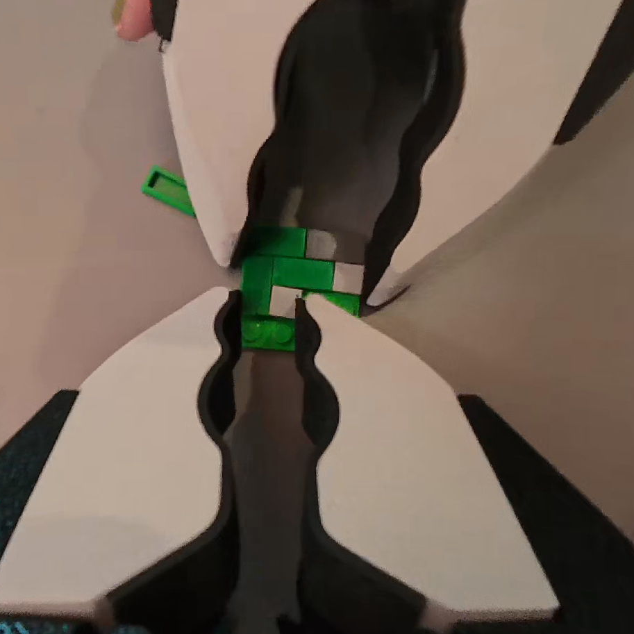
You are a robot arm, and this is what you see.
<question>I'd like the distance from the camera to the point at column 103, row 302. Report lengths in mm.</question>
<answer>Somewhere near 144mm.</answer>
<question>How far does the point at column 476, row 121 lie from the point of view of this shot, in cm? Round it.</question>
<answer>Maybe 11cm.</answer>
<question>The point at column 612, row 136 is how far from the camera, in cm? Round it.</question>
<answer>The camera is 17cm from the point at column 612, row 136.</answer>
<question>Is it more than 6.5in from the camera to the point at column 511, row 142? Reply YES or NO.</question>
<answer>NO</answer>
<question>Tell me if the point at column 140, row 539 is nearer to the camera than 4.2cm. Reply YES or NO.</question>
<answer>NO</answer>
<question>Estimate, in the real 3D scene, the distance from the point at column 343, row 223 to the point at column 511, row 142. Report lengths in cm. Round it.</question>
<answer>Around 5cm.</answer>
